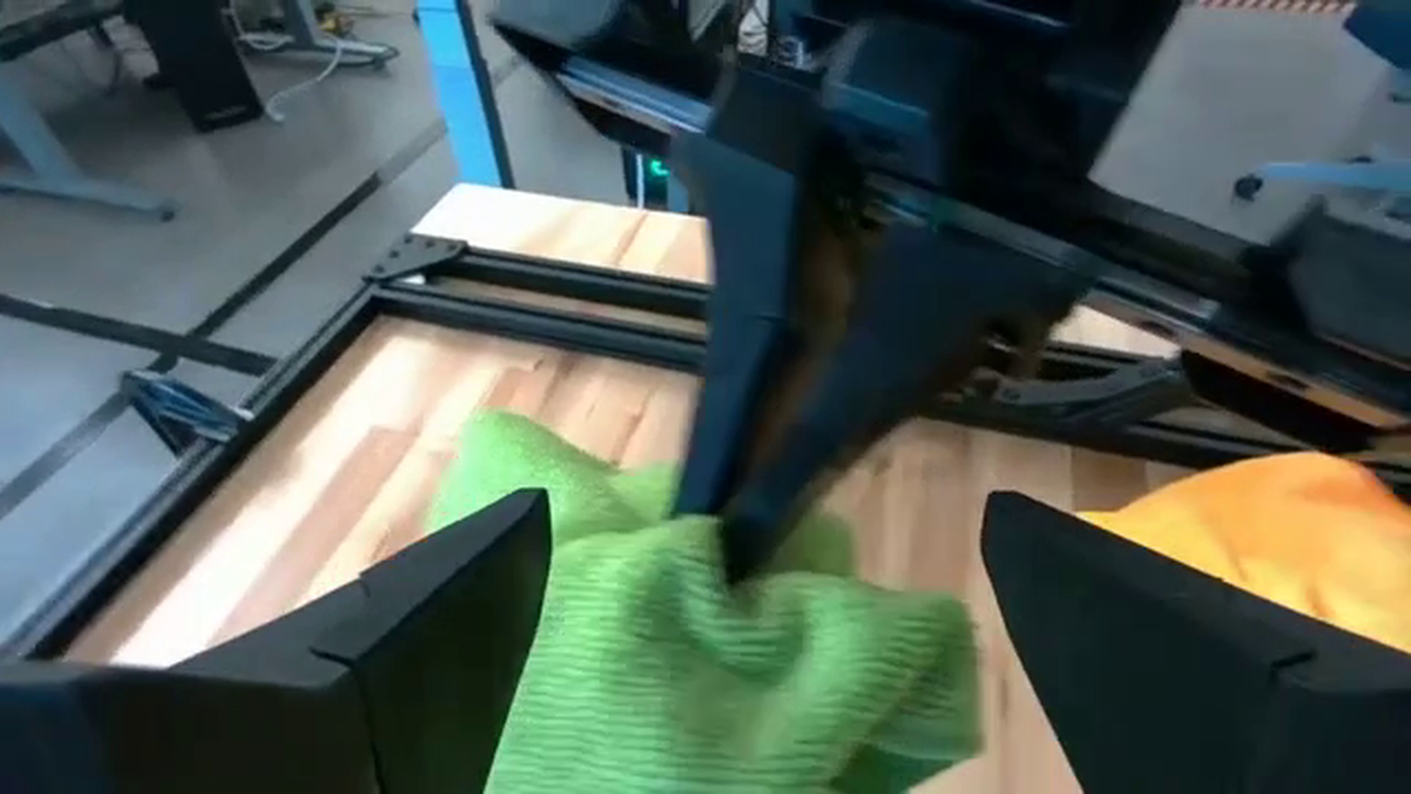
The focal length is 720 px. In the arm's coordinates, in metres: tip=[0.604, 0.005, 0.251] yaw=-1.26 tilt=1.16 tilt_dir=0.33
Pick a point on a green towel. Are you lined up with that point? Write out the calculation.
Green towel: at (781, 684)
Where the gripper would land if lowered straight down: (774, 598)
Error right in the picture: about 0.001 m
Error up in the picture: about -0.013 m
Picture right, in the arm's axes = (cos(yaw), sin(yaw)) = (cos(-1.26), sin(-1.26)) = (0.306, -0.952)
Picture up, in the arm's axes = (-sin(yaw), cos(yaw)) = (0.952, 0.306)
Move = error right * picture right + error up * picture up = 0.001 * (0.306, -0.952) + (-0.013) * (0.952, 0.306) = (-0.012, -0.005) m
Target = tip + move = (0.604, 0.005) + (-0.012, -0.005) = (0.592, 0.000) m
Length of the move = sqrt((-0.012)^2 + (-0.005)^2) = 0.013 m
Lined up (within 0.02 m)? 0.013 < 0.02, so yes
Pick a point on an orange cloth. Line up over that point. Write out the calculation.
Orange cloth: at (1290, 526)
Where the gripper would land if lowered straight down: (774, 598)
Error right in the picture: about 0.266 m
Error up in the picture: about 0.145 m
Picture right, in the arm's axes = (cos(yaw), sin(yaw)) = (cos(-1.26), sin(-1.26)) = (0.306, -0.952)
Picture up, in the arm's axes = (-sin(yaw), cos(yaw)) = (0.952, 0.306)
Move = error right * picture right + error up * picture up = 0.266 * (0.306, -0.952) + 0.145 * (0.952, 0.306) = (0.219, -0.209) m
Target = tip + move = (0.604, 0.005) + (0.219, -0.209) = (0.823, -0.204) m
Length of the move = sqrt(0.219^2 + (-0.209)^2) = 0.303 m
Lined up already (within 0.02 m)? 0.303 >= 0.02, so no
